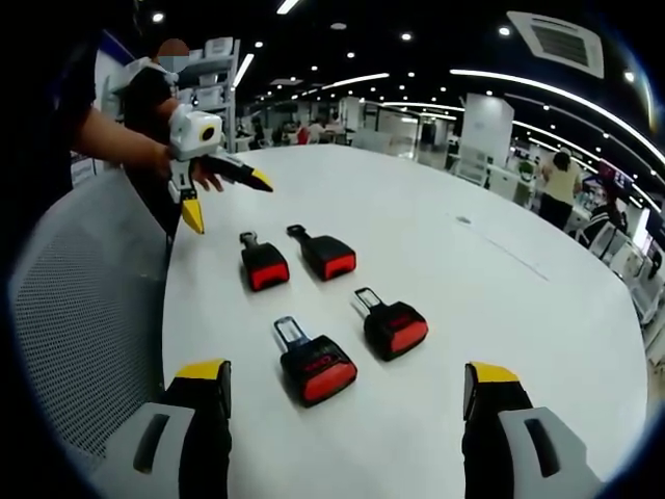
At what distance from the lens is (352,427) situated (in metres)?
0.133

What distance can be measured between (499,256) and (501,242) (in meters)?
0.079

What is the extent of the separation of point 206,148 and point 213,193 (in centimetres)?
34.5

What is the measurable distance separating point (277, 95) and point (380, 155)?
230.26 inches

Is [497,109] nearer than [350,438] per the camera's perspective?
No

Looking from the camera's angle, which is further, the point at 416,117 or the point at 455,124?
the point at 416,117

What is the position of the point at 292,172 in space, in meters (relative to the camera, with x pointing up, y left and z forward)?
(0.319, 0.172, 0.767)

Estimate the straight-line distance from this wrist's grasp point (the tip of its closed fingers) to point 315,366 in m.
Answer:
0.039

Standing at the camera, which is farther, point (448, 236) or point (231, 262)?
point (448, 236)

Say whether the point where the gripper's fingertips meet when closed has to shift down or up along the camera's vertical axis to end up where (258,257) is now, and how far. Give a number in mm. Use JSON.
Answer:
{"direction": "up", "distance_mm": 62}

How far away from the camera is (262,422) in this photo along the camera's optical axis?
129 millimetres

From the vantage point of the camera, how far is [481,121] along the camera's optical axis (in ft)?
11.658

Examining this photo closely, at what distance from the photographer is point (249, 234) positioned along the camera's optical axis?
35.8 centimetres

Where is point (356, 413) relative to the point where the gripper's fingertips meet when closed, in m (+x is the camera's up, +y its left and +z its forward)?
(-0.062, -0.010, 0.018)

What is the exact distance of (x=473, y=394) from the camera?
0.063m

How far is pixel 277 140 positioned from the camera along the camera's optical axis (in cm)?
501.2

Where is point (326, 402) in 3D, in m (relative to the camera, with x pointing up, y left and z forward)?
(-0.117, 0.010, 0.150)

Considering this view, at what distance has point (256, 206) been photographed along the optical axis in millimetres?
476

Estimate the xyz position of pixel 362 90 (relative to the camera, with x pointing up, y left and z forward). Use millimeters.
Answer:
(4937, -692, 5156)

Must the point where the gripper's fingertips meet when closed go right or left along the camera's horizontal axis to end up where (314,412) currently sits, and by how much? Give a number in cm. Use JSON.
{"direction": "left", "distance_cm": 2.3}

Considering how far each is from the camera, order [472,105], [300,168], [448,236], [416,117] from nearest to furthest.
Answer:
[448,236] → [300,168] → [472,105] → [416,117]

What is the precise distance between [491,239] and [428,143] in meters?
5.930

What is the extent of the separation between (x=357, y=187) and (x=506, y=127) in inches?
203.90

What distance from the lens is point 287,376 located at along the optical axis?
6.60 inches

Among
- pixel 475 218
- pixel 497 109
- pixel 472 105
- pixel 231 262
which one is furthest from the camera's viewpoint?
pixel 472 105

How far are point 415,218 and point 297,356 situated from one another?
0.395 metres

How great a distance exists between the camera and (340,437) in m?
0.126
